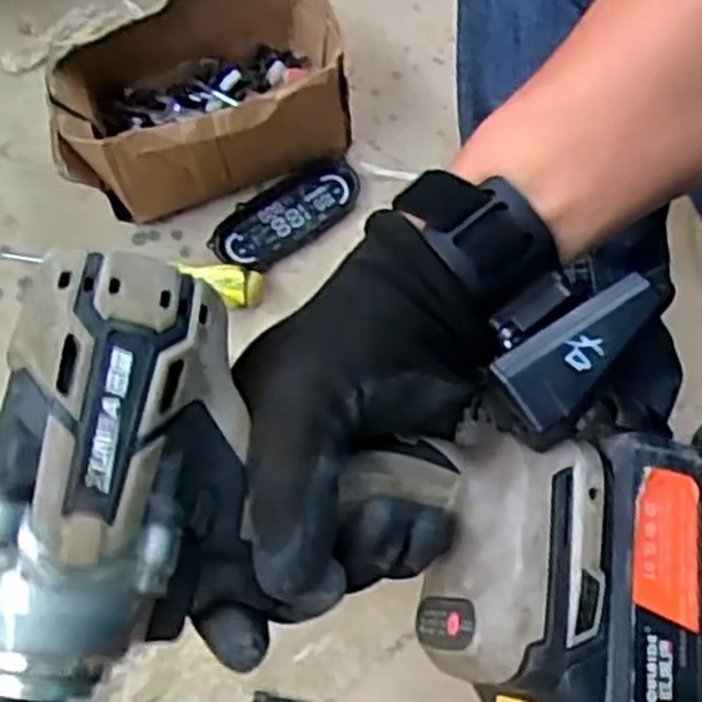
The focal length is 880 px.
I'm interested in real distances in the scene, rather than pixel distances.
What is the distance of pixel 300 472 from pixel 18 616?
85 mm

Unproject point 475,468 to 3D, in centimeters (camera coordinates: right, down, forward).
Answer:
(4.5, 4.2, 31.5)

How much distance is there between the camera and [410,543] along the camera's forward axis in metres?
0.292

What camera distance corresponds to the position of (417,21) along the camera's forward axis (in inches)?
30.87

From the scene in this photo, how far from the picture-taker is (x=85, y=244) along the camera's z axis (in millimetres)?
717

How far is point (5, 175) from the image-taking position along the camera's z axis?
728 millimetres

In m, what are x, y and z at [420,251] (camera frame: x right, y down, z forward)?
(0.024, -0.034, 0.298)

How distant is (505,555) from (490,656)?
32 mm

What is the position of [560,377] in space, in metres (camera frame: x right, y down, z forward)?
(0.071, 0.009, 0.299)

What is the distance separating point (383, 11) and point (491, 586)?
62.3 cm

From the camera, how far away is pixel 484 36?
0.437 meters

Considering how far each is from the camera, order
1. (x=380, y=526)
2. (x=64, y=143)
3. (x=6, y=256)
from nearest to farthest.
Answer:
(x=380, y=526) < (x=64, y=143) < (x=6, y=256)

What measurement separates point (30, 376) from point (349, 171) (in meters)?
0.490

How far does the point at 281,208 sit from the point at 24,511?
0.494 m

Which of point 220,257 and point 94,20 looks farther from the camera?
point 94,20

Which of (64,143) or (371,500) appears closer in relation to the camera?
(371,500)

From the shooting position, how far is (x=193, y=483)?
0.884ft

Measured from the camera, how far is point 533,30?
39.7 centimetres

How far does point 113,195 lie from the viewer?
26.61 inches

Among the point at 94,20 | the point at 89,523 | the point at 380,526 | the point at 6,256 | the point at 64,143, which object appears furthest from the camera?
the point at 94,20

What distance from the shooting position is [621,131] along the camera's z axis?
291 millimetres

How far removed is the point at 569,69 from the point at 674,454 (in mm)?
143

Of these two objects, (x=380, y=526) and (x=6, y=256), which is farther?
(x=6, y=256)
